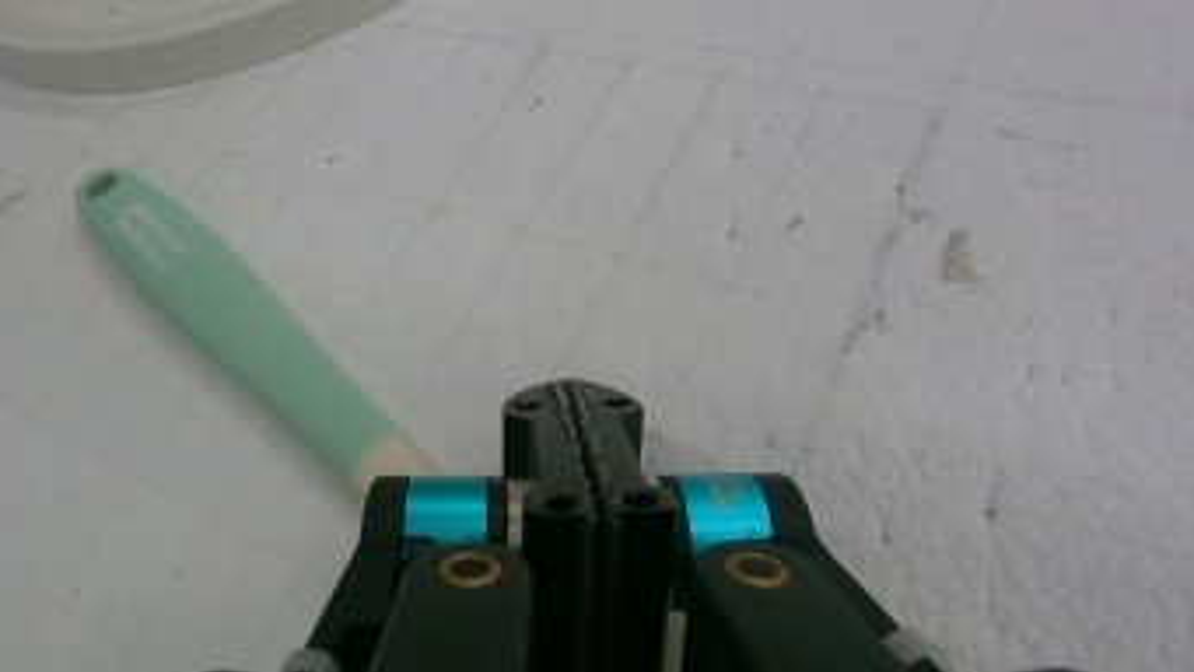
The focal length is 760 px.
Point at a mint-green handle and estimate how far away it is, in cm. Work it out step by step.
Location: (201, 285)
Edge pixels: (221, 363), (283, 301)
Apparent span = sqrt((283 - 221)^2 + (363 - 301)^2) = 88 px
Real span: about 1.7 cm
Depth = focal length * real span / apparent span = 760 * 1.7 / 88 = 14.7 cm
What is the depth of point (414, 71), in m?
0.173
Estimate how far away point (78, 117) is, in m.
0.195
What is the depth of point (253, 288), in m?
0.149
